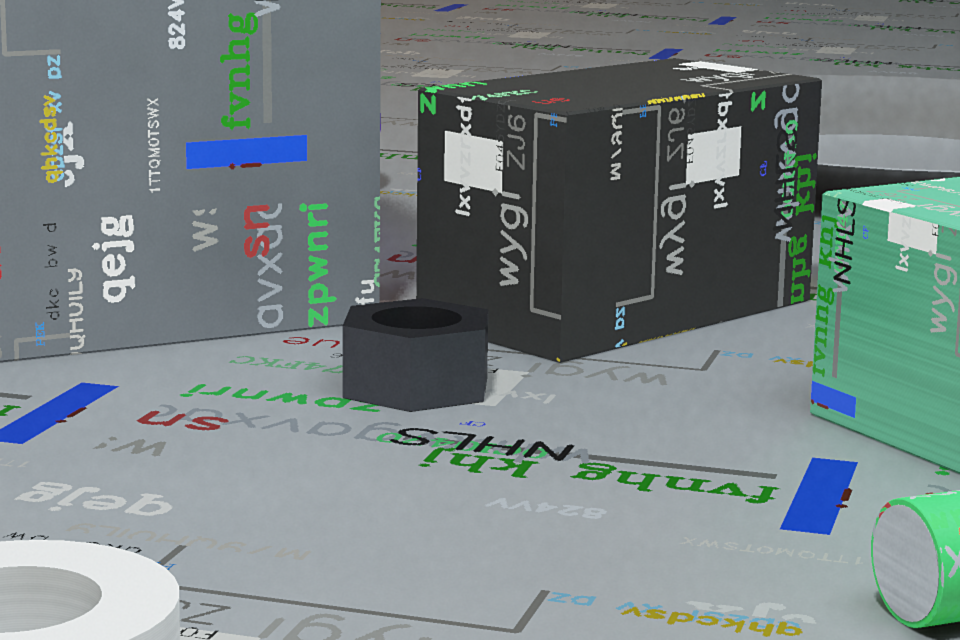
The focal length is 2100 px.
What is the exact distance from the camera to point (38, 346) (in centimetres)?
60.3

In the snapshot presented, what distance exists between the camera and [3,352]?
59.9 centimetres

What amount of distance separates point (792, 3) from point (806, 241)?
3.191 ft

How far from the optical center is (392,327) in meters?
0.565

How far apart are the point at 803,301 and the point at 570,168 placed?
0.410ft

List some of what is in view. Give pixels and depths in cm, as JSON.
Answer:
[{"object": "box", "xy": [617, 200], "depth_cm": 61.2}]

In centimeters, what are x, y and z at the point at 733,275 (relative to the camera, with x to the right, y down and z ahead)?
(7.9, -1.4, 65.6)

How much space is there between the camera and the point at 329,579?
17.41 inches

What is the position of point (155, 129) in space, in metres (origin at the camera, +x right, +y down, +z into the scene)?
(-0.093, -0.055, 0.604)

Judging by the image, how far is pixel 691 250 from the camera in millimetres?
639

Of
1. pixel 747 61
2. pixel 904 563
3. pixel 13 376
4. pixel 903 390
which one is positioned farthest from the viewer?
pixel 747 61

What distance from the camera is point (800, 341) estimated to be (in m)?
0.637

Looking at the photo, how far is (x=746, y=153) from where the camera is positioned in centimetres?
64.9

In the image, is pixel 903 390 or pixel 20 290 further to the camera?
pixel 20 290

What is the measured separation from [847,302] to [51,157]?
0.737 feet

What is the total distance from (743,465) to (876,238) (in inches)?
2.66

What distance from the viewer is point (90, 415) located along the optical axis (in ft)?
1.812

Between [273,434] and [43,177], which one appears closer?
[273,434]
